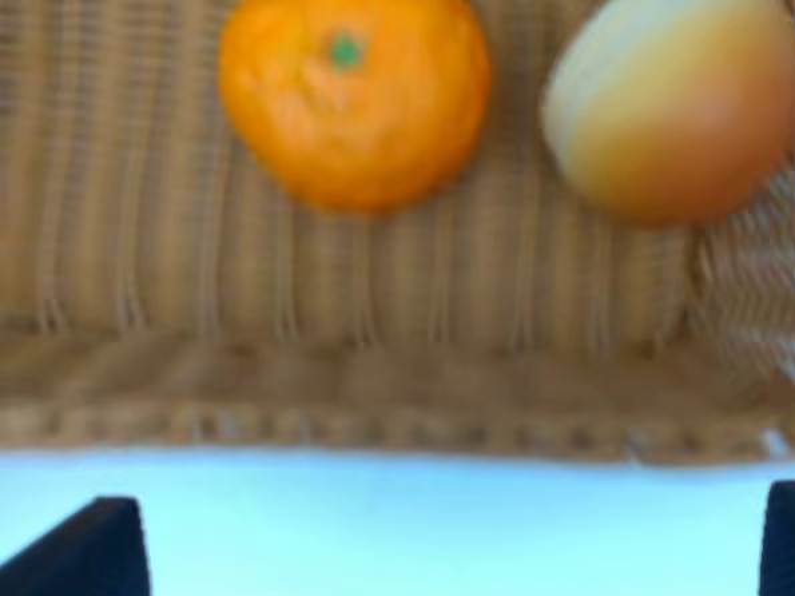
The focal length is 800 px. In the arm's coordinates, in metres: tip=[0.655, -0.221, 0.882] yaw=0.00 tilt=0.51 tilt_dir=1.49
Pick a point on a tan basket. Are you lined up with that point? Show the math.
Tan basket: at (495, 321)
Going straight down, the gripper lands at: (418, 467)
Gap right in the image ~ 0.026 m
Gap up in the image ~ 0.049 m
Image right, in the arm's axes = (cos(yaw), sin(yaw)) = (cos(0.00), sin(0.00)) = (1.000, 0.000)
Image up, in the arm's axes = (-sin(yaw), cos(yaw)) = (0.000, 1.000)
Move = gap right * image right + gap up * image up = 0.026 * (1.000, 0.000) + 0.049 * (0.000, 1.000) = (0.026, 0.049) m
Goal = tip + move = (0.655, -0.221) + (0.026, 0.049) = (0.681, -0.172) m
Distance to move = sqrt(0.026**2 + 0.049**2) = 0.055 m
Lined up (within 0.02 m)? 0.055 >= 0.02, so no
